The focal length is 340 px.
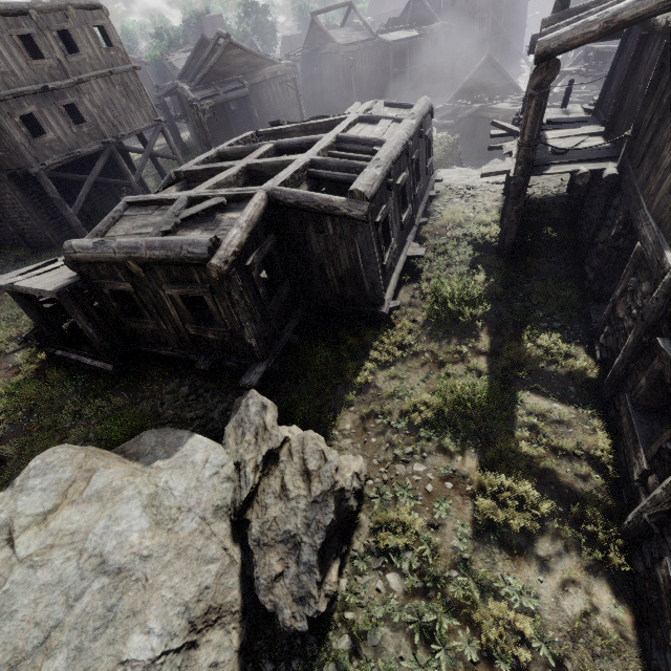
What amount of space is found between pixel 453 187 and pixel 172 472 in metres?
15.1

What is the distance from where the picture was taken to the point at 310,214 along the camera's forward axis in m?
7.77

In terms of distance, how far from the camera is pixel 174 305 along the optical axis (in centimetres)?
788

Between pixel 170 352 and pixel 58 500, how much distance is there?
4785 millimetres

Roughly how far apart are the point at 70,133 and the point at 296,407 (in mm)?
20597

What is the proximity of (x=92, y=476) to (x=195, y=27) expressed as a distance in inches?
3505

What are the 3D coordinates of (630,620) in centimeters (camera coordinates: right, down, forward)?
(369, 356, 420)

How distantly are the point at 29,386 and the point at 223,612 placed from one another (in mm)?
8397

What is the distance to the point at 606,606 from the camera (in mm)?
4273

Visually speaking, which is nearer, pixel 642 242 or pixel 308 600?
pixel 308 600

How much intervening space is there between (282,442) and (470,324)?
18.4 feet

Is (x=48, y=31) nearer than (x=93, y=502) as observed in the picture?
No

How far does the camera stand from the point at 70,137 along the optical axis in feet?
57.4

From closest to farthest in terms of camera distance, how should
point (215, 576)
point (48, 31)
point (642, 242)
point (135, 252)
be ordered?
point (215, 576)
point (642, 242)
point (135, 252)
point (48, 31)

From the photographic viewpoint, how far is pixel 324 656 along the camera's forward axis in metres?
4.45

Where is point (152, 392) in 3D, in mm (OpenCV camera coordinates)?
(-4806, 1501, 8812)

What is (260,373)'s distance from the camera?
25.5 feet

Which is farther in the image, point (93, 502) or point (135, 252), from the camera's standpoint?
point (135, 252)

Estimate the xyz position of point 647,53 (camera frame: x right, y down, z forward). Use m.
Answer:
(6.95, -6.27, 7.48)

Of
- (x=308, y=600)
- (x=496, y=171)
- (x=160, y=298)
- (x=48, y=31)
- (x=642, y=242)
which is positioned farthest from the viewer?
(x=48, y=31)

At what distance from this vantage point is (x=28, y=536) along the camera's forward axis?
14.6 ft

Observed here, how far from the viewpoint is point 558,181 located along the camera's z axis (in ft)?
45.2

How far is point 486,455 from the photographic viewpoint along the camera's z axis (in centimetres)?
597
